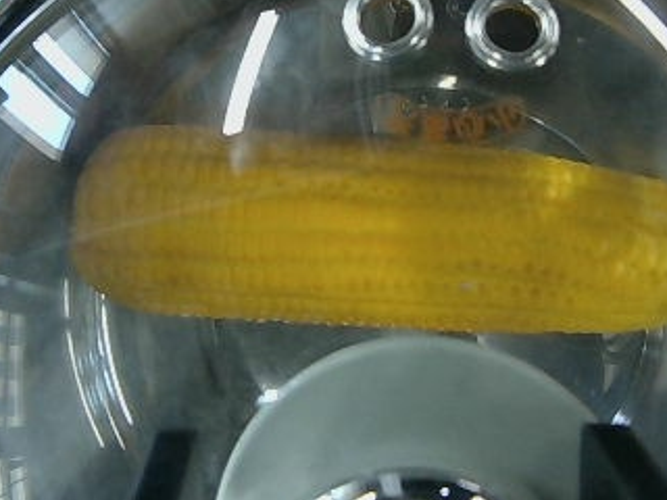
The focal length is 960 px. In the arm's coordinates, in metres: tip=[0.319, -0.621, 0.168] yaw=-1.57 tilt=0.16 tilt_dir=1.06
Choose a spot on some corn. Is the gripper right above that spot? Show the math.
Corn: at (265, 226)
Where the gripper would land: (388, 472)
Gap right in the picture ≈ -0.033 m
Gap up in the picture ≈ 0.033 m
Picture right, in the arm's axes = (cos(yaw), sin(yaw)) = (cos(-1.57), sin(-1.57)) = (0.001, -1.000)
Picture up, in the arm's axes = (-sin(yaw), cos(yaw)) = (1.000, 0.001)
Move = gap right × picture right + gap up × picture up = -0.033 × (0.001, -1.000) + 0.033 × (1.000, 0.001) = (0.033, 0.033) m
Target = tip + move = (0.319, -0.621) + (0.033, 0.033) = (0.352, -0.588) m
Distance to move = √(0.033² + 0.033²) = 0.047 m
Lined up (within 0.02 m)? 0.047 ≥ 0.02, so no
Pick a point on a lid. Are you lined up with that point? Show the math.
Lid: at (128, 194)
Where the gripper would land: (388, 472)
Gap right in the picture ≈ -0.066 m
Gap up in the picture ≈ 0.040 m
Picture right, in the arm's axes = (cos(yaw), sin(yaw)) = (cos(-1.57), sin(-1.57)) = (0.001, -1.000)
Picture up, in the arm's axes = (-sin(yaw), cos(yaw)) = (1.000, 0.001)
Move = gap right × picture right + gap up × picture up = -0.066 × (0.001, -1.000) + 0.040 × (1.000, 0.001) = (0.040, 0.066) m
Target = tip + move = (0.319, -0.621) + (0.040, 0.066) = (0.359, -0.555) m
Distance to move = √(0.040² + 0.066²) = 0.077 m
Lined up (within 0.02 m)? 0.077 ≥ 0.02, so no
